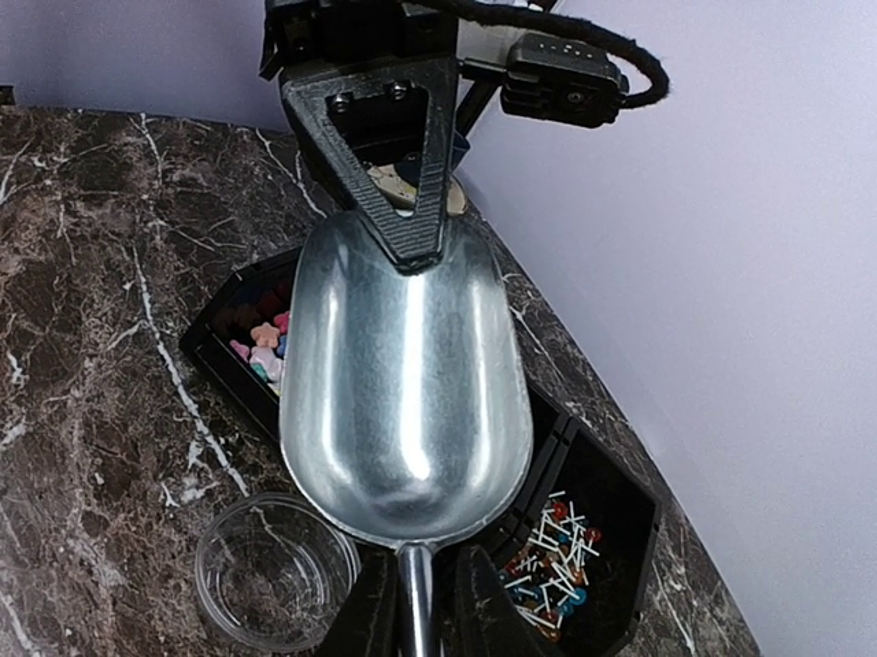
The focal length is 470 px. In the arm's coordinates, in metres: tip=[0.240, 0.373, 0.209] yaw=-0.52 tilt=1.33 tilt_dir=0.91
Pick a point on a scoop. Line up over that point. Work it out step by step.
Scoop: at (406, 423)
Going straight down, the gripper lands at: (250, 650)
Offset right in the image ≈ -0.006 m (measured parallel to the ground, though from here the point appears right of the landing spot)
Offset up in the image ≈ 0.038 m
Image right, in the arm's axes = (cos(yaw), sin(yaw)) = (cos(-0.52), sin(-0.52)) = (0.868, -0.497)
Image up, in the arm's axes = (-sin(yaw), cos(yaw)) = (0.497, 0.868)
Move = offset right × image right + offset up × image up = -0.006 × (0.868, -0.497) + 0.038 × (0.497, 0.868) = (0.014, 0.036) m
New position = tip + move = (0.240, 0.373) + (0.014, 0.036) = (0.254, 0.409) m
Distance to move = √(0.014² + 0.036²) = 0.039 m
Lined up already (within 0.02 m)? 0.039 ≥ 0.02, so no
